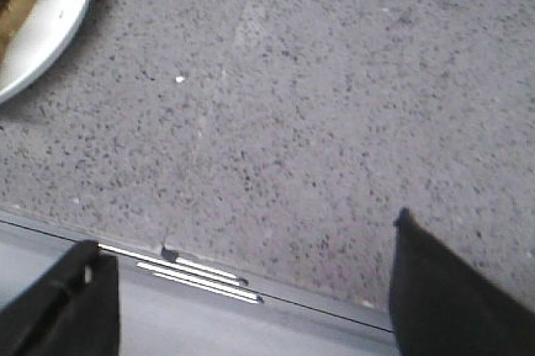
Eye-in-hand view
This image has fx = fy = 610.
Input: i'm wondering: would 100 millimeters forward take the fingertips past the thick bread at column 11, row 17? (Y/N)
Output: N
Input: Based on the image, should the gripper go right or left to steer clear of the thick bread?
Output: right
